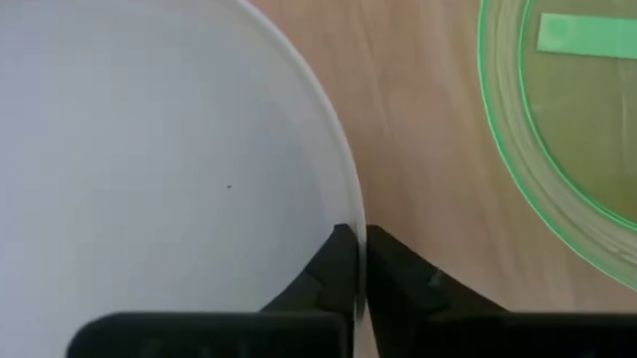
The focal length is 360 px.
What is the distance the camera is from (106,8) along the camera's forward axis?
0.374ft

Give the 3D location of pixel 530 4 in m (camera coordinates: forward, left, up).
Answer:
(0.108, -0.066, 0.054)

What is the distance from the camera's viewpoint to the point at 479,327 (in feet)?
0.134

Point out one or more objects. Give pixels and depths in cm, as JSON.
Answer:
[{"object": "white plate", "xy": [135, 166], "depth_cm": 11.9}]

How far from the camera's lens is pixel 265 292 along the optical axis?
116 millimetres

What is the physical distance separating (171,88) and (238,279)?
2.61 inches

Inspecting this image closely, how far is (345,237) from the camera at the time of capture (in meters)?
0.095

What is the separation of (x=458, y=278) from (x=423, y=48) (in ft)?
0.240

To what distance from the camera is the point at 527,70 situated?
10.9 cm

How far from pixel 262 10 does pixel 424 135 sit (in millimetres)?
65

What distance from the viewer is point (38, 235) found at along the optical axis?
124 mm

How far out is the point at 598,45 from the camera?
0.107 meters

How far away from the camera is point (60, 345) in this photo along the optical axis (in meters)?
0.125

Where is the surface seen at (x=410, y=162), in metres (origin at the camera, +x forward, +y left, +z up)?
(0.112, -0.029, 0.005)

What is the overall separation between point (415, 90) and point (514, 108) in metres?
0.031
